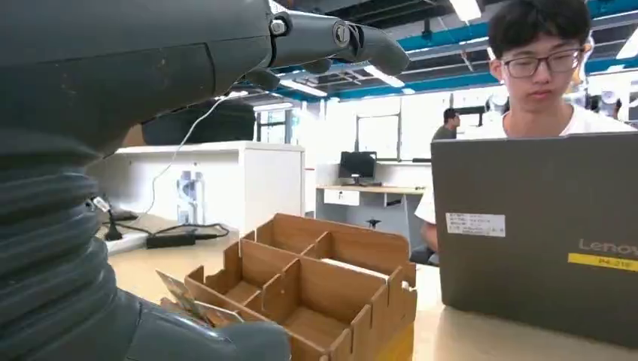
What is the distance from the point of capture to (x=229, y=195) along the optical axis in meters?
0.977

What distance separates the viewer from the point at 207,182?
1042 millimetres

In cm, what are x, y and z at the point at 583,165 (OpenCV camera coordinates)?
(25.6, -1.7, 31.2)

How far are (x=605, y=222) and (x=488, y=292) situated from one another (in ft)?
0.496

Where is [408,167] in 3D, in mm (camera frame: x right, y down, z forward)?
(937, -159, 3369)

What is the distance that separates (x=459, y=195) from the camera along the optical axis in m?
0.383

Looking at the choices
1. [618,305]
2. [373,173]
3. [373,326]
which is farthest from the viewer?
[373,173]

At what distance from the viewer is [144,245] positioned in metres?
0.782

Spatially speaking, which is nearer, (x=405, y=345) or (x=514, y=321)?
(x=405, y=345)

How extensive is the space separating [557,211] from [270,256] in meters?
0.305

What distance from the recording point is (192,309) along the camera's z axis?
0.913ft

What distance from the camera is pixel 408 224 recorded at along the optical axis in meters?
3.183

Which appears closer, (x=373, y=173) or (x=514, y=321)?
(x=514, y=321)

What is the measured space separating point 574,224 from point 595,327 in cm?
13.1

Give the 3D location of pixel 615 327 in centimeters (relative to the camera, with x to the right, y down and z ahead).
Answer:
(32.4, 15.7, 35.3)

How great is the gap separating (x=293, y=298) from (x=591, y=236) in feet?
1.016

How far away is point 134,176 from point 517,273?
140.0 cm

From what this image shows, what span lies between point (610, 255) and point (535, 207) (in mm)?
82

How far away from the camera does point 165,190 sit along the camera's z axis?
119.6 centimetres

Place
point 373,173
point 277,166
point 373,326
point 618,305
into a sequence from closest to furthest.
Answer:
point 373,326
point 618,305
point 277,166
point 373,173

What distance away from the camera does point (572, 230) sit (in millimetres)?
336

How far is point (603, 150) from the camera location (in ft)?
0.986
